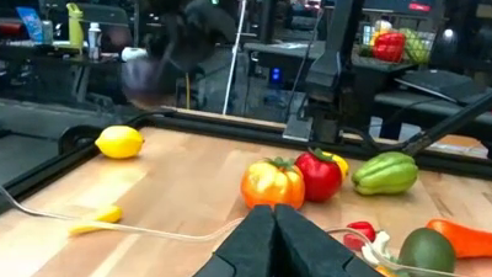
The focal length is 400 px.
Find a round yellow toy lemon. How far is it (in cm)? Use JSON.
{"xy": [118, 142], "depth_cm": 60.0}
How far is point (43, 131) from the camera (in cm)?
264.6
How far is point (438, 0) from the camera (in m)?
1.293
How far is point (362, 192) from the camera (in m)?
0.572
